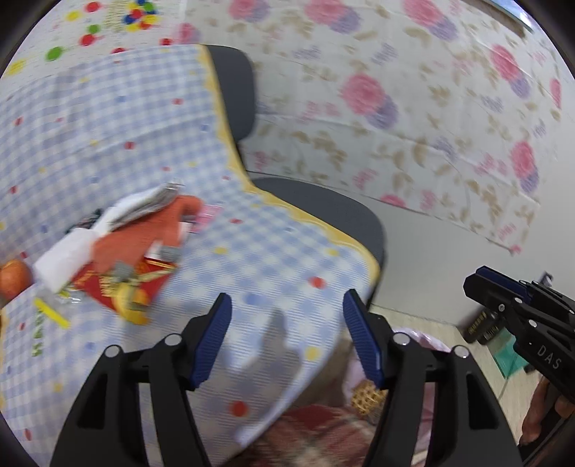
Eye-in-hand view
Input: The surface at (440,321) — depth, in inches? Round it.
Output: About 27 inches.
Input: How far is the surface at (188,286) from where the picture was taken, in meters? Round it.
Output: The camera is 0.21 meters from the surface at (188,286).
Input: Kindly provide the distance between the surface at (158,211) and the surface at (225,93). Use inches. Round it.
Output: ~12 inches
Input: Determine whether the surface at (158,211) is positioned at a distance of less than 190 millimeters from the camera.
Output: No.
